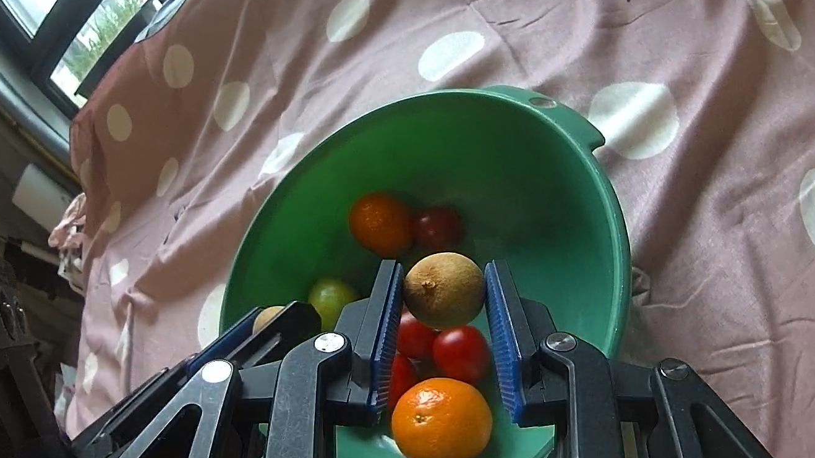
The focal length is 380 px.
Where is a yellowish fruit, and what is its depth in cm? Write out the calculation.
Pixel: (444, 285)
Edges: (443, 252), (443, 329)
Span in the image = 329 - 252 = 77 px
Real span ≈ 2.4 cm
Distance from the camera = focal length * real span / span in the image = 380 * 2.4 / 77 = 11.8 cm
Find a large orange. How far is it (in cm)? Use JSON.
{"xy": [441, 419], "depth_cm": 13.7}
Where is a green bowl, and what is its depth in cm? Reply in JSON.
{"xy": [503, 154], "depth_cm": 19.7}
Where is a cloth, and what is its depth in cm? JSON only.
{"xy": [763, 102], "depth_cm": 19.8}
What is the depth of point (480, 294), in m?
0.111
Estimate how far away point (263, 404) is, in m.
0.062
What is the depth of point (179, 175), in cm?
48.3
